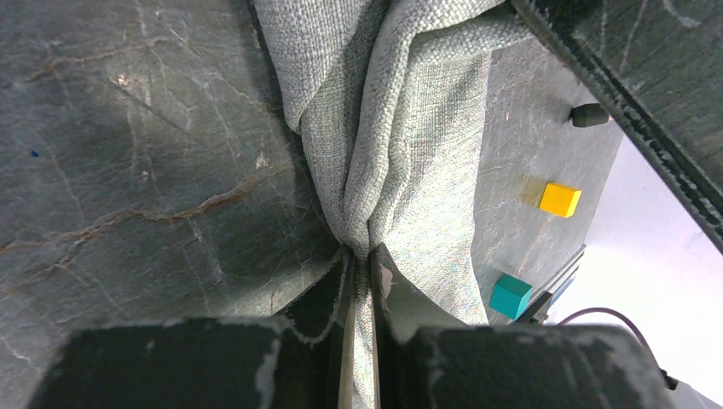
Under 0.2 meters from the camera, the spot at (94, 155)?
Yes.
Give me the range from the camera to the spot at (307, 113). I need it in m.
0.105 meters.
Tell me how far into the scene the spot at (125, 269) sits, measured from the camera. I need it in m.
0.090 meters.
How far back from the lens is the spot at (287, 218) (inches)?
4.8 inches.
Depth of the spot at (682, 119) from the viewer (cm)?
6.7 centimeters.
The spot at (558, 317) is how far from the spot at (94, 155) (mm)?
802 millimeters.
